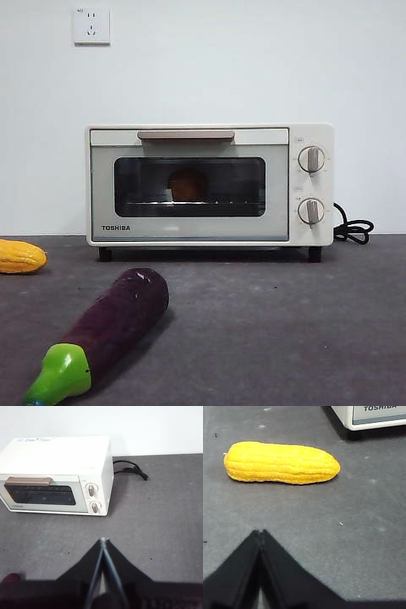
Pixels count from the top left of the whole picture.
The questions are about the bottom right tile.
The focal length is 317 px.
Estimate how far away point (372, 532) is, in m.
0.296
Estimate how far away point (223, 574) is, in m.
0.092
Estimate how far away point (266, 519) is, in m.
0.326
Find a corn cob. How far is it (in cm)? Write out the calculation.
Location: (281, 462)
Endpoints: (223, 460), (340, 466)
Size in the image = sqrt((340 - 223)^2 + (466 - 460)^2) = 117 px
Real size: about 13.7 cm
Depth = focal length * real size / size in the image = 317 * 13.7 / 117 = 37.1 cm
